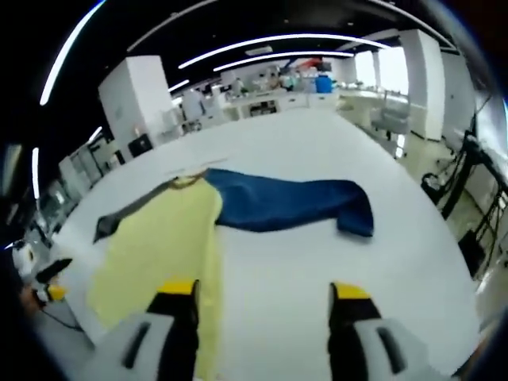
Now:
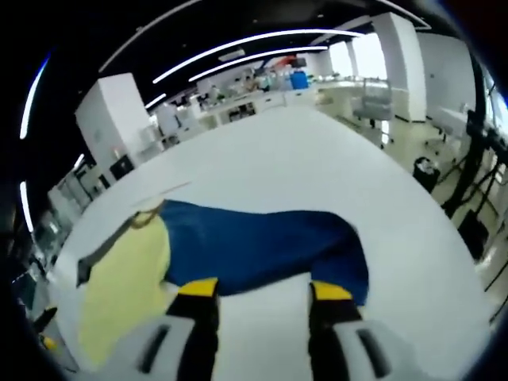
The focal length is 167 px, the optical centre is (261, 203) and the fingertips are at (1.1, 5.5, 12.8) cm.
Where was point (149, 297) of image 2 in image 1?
[198, 241]
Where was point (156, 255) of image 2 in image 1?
[206, 207]
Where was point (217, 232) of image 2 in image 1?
[264, 191]
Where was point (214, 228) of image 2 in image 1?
[261, 188]
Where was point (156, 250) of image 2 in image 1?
[205, 203]
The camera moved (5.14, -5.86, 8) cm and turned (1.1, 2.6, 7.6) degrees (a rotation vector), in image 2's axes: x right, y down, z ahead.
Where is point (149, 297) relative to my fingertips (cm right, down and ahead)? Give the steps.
Same point in image 1: (198, 241)
Lens distortion: too large to triangulate
Depth by eye ≈ 15.6 cm
Right of the camera ≈ -14.5 cm
Down from the camera ≈ 12.2 cm
Offset = (right, down, depth) − fingertips = (-14.5, 12.2, 15.6) − (1.1, 5.5, 12.8) = (-15.6, 6.7, 2.8) cm
Between the fingers? no
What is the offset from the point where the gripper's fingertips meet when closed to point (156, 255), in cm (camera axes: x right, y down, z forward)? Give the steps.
Same point in image 1: (206, 207)
Lens distortion: too large to triangulate
Depth by eye ≈ 21.7 cm
Right of the camera ≈ -16.5 cm
Down from the camera ≈ 8.2 cm
Offset = (right, down, depth) − fingertips = (-16.5, 8.2, 21.7) − (1.1, 5.5, 12.8) = (-17.6, 2.7, 8.9) cm
Between the fingers? no
